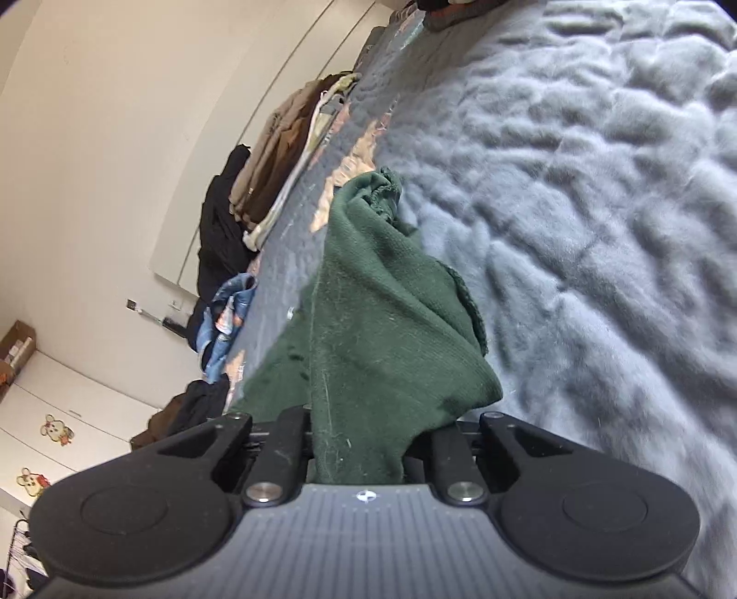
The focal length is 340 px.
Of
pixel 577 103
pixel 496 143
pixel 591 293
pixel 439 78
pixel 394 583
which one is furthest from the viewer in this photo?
pixel 439 78

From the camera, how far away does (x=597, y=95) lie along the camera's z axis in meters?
0.123

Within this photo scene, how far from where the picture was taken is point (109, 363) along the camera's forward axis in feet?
6.268

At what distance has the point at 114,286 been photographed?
1657 millimetres

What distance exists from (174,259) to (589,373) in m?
1.862

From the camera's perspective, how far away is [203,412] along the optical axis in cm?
65.7

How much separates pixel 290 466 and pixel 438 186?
235 millimetres

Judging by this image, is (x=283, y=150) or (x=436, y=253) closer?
(x=436, y=253)

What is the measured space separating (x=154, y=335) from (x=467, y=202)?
2.188 metres

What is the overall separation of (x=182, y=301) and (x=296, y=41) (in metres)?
1.516

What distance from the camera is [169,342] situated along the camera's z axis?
1.914 meters

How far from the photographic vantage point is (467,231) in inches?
7.82

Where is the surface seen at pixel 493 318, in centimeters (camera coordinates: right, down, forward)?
(6.2, 0.4, 15.7)

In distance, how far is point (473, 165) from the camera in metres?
0.213

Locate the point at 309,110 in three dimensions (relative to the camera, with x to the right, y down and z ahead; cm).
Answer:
(-20.1, -72.8, 107.7)

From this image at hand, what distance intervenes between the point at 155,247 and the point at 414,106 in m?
1.659

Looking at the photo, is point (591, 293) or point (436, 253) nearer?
point (591, 293)

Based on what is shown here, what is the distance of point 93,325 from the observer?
1748mm

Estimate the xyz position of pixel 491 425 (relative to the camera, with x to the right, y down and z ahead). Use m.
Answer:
(0.033, 0.030, 0.082)

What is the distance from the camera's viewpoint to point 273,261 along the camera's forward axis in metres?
0.826

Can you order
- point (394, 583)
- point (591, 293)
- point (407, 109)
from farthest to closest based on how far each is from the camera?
point (407, 109) → point (591, 293) → point (394, 583)

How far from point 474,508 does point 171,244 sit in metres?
1.854

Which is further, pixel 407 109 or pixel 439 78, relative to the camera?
pixel 407 109
